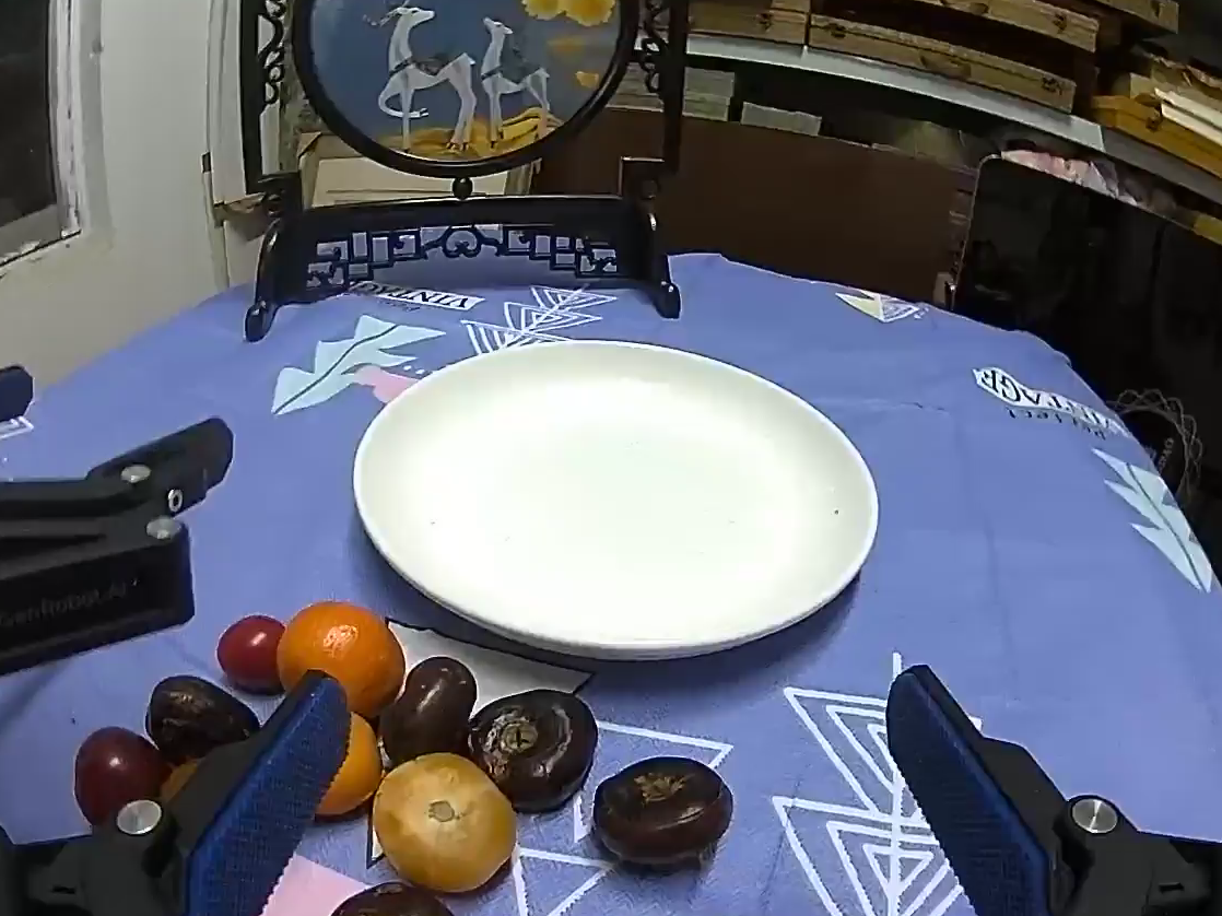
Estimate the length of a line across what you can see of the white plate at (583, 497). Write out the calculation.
Real size ≈ 24.4 cm
Opposite edges: (353, 478), (875, 522)
Size in pixels = sqrt((875 - 353)^2 + (522 - 478)^2) = 524 px
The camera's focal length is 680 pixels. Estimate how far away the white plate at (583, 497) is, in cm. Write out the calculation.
Distance from the camera = focal length * real size / size in pixels = 680 * 24.4 / 524 = 31.7 cm
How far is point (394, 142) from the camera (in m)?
0.522
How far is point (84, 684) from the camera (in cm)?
20.9
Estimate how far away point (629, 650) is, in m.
0.226
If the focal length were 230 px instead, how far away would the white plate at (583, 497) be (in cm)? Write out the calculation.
Distance from the camera = focal length * real size / size in pixels = 230 * 24.4 / 524 = 10.7 cm
